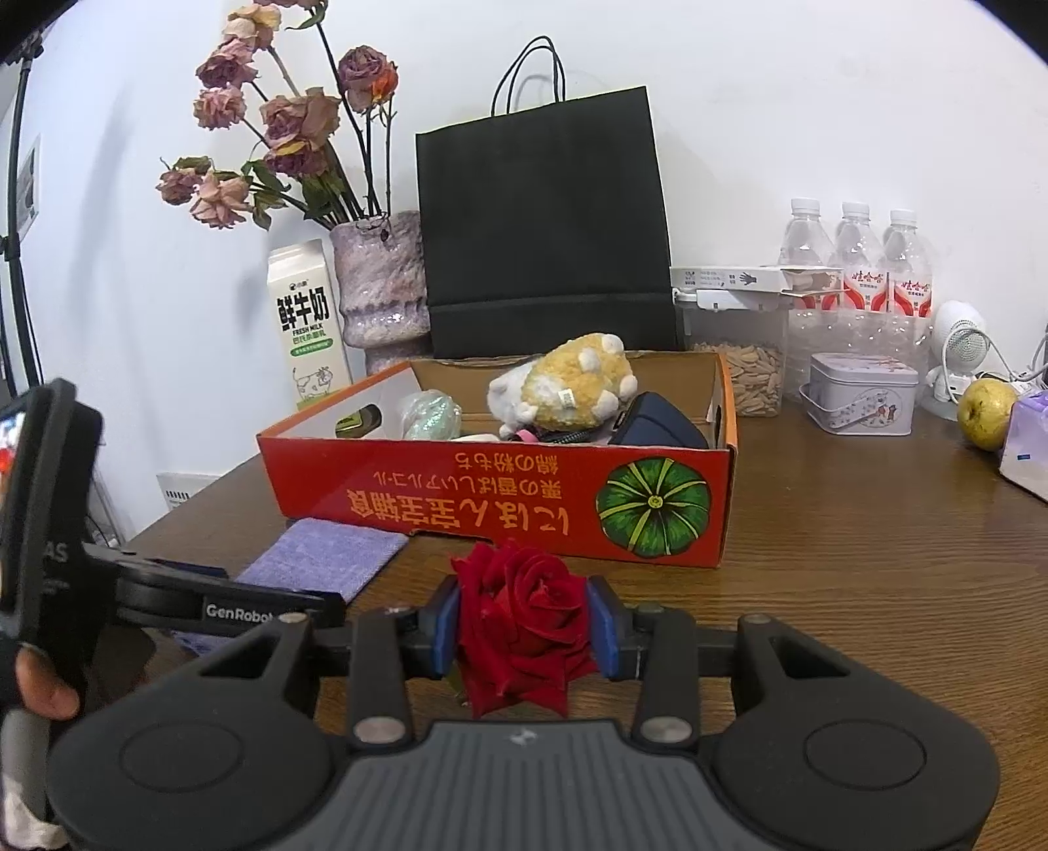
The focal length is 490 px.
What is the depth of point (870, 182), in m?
0.38
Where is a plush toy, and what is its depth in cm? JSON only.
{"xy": [573, 388], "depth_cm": 29.1}
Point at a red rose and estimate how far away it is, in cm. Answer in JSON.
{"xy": [522, 610], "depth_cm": 12.5}
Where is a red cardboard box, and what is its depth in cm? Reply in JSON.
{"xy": [631, 503], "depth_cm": 24.5}
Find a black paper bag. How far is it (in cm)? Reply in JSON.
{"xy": [543, 211], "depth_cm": 41.9}
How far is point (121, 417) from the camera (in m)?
1.00
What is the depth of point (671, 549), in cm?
25.0
